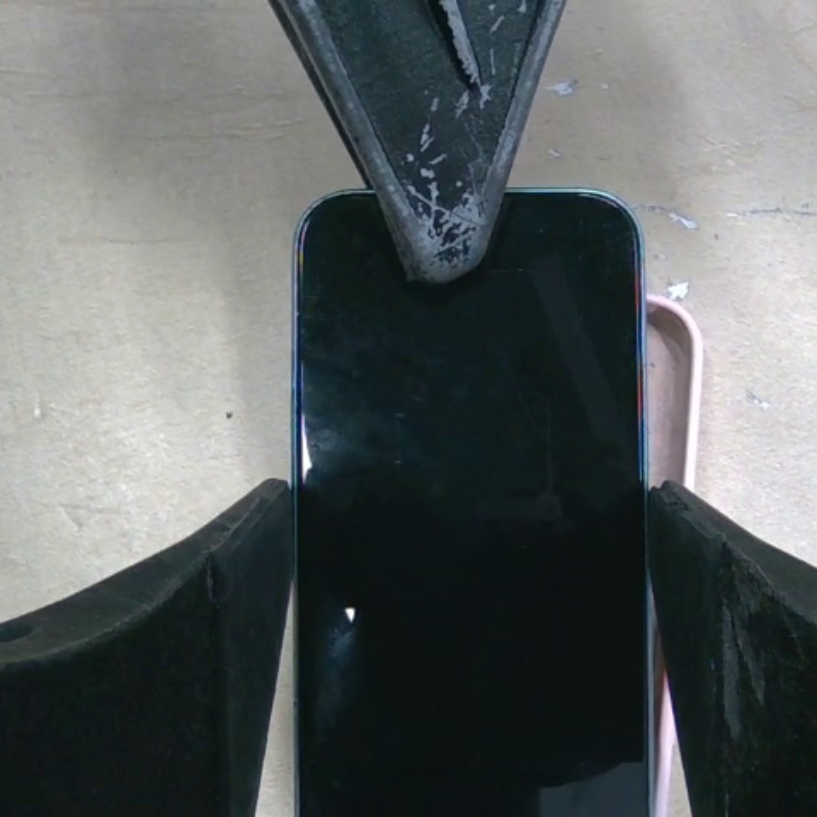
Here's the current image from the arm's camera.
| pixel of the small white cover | small white cover not visible |
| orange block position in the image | not in this picture |
| tool tip to the pale pink soft phone case | 2.8 inches |
